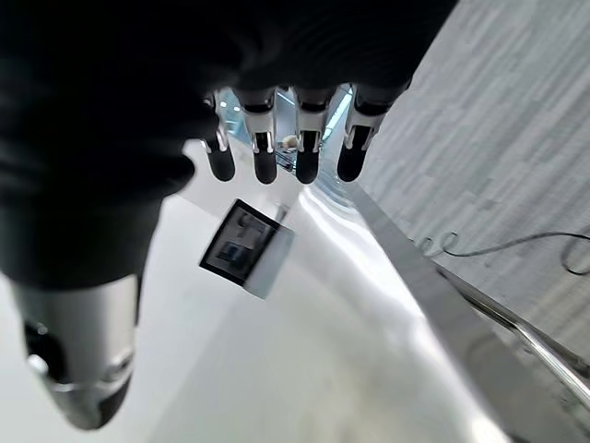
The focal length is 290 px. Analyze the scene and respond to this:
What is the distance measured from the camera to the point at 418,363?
0.678 ft

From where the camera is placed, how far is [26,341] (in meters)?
0.063

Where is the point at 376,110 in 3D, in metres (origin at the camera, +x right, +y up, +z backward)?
(0.041, 0.054, -0.127)

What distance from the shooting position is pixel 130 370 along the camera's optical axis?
0.241ft

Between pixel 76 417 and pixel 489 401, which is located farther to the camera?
pixel 489 401

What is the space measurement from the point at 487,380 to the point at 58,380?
221 mm

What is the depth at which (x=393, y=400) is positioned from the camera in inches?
7.72

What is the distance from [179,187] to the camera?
0.201 ft

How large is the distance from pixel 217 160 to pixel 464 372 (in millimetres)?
208

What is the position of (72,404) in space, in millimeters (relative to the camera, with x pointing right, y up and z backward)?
(-48, -39, -67)

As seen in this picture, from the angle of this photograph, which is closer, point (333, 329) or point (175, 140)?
point (175, 140)

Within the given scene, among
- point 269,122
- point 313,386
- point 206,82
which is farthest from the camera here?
point 313,386

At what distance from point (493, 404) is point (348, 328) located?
12.1 cm

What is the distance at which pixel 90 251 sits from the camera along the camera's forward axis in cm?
5.7

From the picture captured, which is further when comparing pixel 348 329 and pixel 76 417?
pixel 348 329

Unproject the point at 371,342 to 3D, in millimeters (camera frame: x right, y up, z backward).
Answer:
(75, -90, -244)

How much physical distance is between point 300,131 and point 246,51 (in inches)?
4.40

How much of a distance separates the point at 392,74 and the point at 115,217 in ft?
0.251

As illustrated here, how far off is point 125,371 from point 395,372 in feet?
0.637

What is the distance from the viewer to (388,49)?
0.071 m

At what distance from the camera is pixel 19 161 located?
0.049 metres

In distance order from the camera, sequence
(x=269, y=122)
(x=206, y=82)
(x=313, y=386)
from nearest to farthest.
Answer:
(x=206, y=82), (x=269, y=122), (x=313, y=386)

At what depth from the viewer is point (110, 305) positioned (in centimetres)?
6.3
